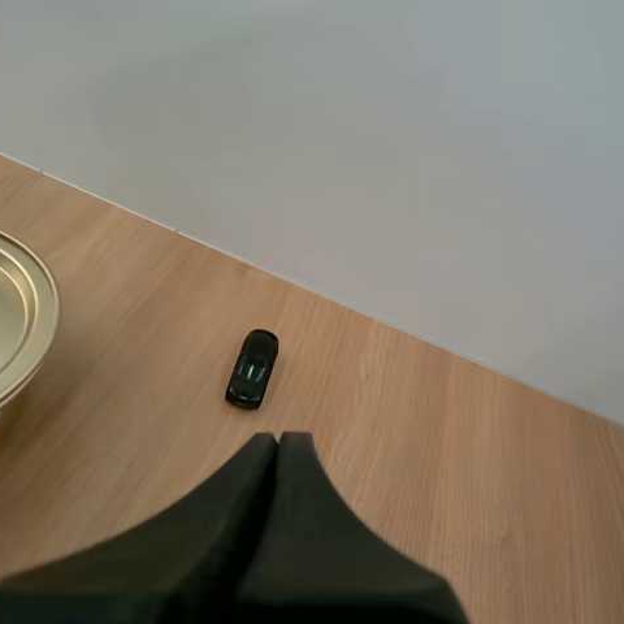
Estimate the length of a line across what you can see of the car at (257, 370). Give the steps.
Physical size ≈ 2.7 cm
Edges: (236, 363), (270, 374)
Apparent size = √((270 − 236)² + (374 − 363)²) = 36 px
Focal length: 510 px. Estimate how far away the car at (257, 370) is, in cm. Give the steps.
Distance from the camera = focal length × physical size ÷ apparent size = 510 × 2.7 ÷ 36 = 38.2 cm
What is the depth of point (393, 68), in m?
0.337
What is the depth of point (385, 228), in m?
0.419
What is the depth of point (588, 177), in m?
0.352
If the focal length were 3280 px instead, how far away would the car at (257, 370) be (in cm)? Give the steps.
Distance from the camera = focal length × physical size ÷ apparent size = 3280 × 2.7 ÷ 36 = 246.0 cm
